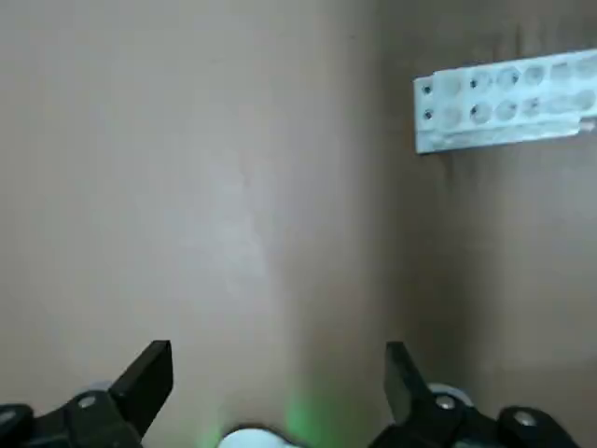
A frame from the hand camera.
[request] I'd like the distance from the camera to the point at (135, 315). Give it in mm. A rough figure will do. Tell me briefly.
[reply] Estimated at 636 mm.
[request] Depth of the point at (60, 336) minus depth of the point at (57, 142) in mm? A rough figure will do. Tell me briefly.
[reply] Around 111 mm deeper.
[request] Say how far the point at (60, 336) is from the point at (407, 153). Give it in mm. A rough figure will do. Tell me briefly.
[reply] It's about 685 mm.
